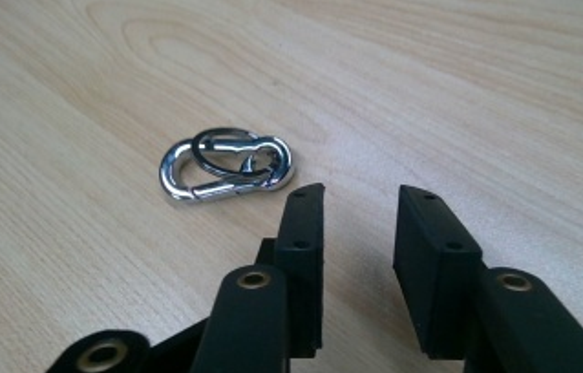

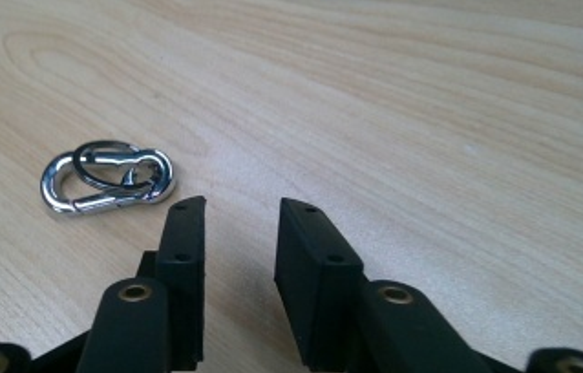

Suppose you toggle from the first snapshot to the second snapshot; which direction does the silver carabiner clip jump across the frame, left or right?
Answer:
left
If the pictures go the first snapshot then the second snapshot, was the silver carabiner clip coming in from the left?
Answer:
no
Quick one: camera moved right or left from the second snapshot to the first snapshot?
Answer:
left
